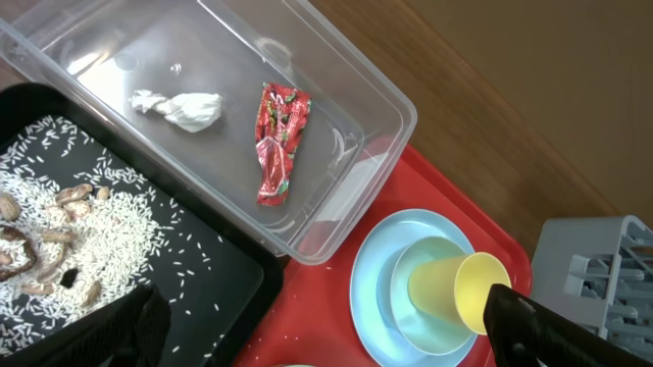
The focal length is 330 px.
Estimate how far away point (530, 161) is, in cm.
52.6
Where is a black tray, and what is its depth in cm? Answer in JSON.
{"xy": [241, 283], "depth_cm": 31.9}
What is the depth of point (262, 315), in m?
0.296
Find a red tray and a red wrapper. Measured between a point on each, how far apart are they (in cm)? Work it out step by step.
Red tray: at (304, 334), depth ~ 33.2 cm
Red wrapper: at (284, 108), depth ~ 35.9 cm
Offset in the image plane ~ 23.5 cm
Depth offset = 35.9 - 33.2 = 2.7 cm
Total distance = sqrt(offset in the image plane**2 + depth offset**2) = sqrt(23.5**2 + 2.7**2) = 23.7 cm
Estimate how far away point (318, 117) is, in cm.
38.9
